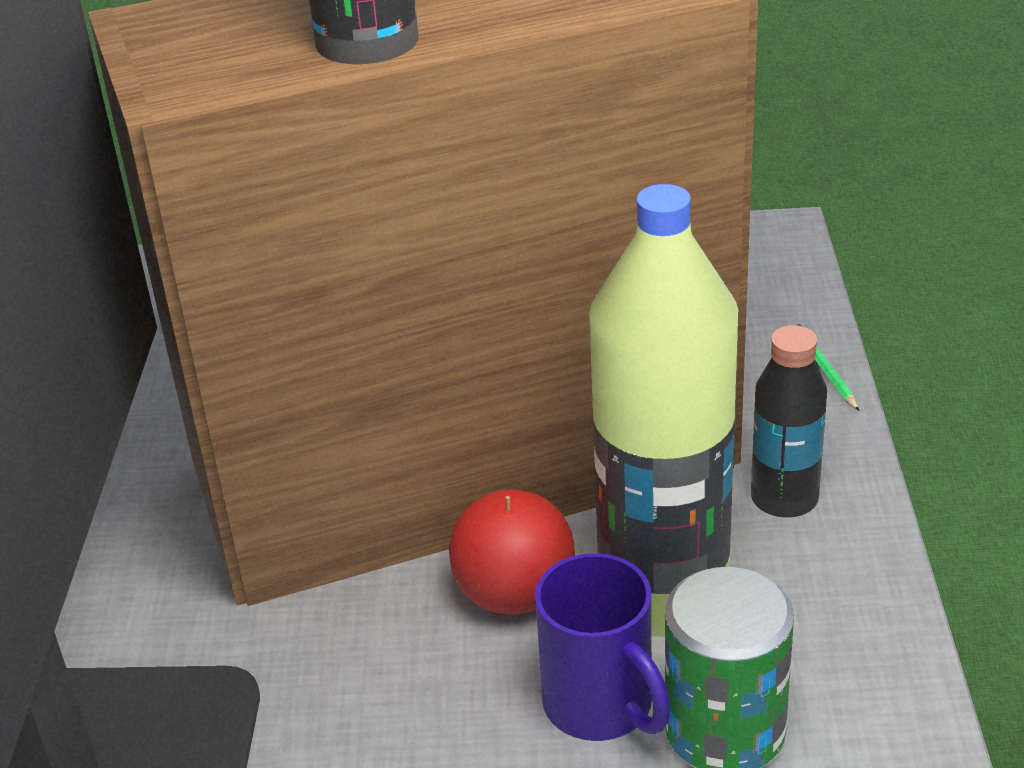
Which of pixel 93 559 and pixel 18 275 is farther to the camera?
pixel 93 559

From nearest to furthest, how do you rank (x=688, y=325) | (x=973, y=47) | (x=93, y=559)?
(x=688, y=325), (x=93, y=559), (x=973, y=47)

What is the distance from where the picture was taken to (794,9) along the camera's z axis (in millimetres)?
3462

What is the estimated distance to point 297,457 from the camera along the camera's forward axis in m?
1.065

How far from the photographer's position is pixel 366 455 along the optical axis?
1.084 meters

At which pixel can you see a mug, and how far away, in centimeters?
[602,664], 97.3 centimeters

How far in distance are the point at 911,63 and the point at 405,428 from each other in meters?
2.419

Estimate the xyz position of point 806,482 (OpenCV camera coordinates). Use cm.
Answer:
(20.6, 6.9, 114.7)

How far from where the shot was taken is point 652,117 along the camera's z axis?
1.006 metres

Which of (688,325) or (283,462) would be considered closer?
(688,325)

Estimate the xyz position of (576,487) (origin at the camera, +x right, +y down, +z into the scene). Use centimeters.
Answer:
(4.6, 7.4, 116.6)

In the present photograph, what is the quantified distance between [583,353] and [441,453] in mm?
117

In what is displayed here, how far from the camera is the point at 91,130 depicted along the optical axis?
3.272 ft

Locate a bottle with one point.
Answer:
[664,402]

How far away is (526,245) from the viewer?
1.029 m

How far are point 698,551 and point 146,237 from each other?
399 mm

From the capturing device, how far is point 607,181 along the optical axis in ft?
3.353

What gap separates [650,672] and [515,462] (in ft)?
0.738

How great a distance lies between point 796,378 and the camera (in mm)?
1098
